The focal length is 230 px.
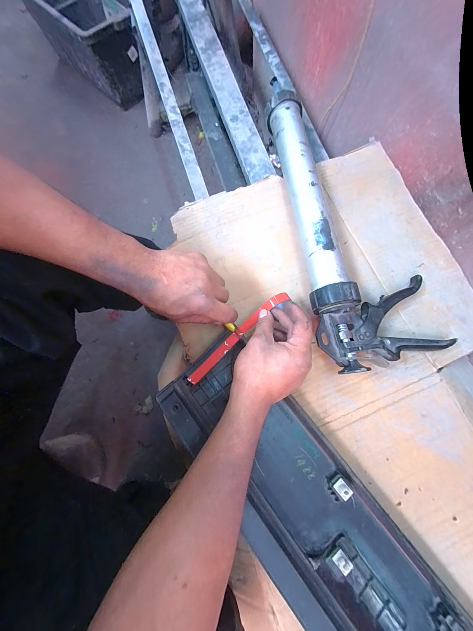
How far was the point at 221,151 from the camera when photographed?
0.711 m

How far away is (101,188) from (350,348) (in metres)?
0.989

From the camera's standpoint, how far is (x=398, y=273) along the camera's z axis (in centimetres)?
37.5

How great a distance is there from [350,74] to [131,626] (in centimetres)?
81.6

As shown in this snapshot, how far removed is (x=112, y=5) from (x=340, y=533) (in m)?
1.771

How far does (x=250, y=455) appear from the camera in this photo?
0.730 feet

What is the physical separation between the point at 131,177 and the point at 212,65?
0.521 meters

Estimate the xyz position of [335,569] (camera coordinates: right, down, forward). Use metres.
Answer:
(0.110, 0.282, 0.257)

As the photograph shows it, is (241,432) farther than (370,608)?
No

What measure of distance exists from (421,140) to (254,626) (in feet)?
2.405

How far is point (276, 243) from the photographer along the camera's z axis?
38.9 centimetres

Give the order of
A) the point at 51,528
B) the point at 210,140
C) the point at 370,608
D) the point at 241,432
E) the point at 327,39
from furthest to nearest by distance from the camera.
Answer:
the point at 210,140 → the point at 327,39 → the point at 51,528 → the point at 370,608 → the point at 241,432

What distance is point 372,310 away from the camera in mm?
325

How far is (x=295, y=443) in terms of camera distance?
301mm

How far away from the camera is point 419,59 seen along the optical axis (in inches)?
14.21

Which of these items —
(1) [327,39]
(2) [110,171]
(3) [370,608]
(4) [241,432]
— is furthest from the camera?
(2) [110,171]

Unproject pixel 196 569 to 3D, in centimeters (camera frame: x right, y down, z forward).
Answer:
(-2.9, 18.4, 16.8)

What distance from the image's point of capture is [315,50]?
539mm

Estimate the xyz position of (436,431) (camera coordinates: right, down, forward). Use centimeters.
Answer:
(26.7, 15.5, 30.9)

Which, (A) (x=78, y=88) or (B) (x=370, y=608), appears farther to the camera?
(A) (x=78, y=88)

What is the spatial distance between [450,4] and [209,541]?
2.259 ft

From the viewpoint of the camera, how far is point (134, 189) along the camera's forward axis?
0.861 m

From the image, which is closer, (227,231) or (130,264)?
(130,264)
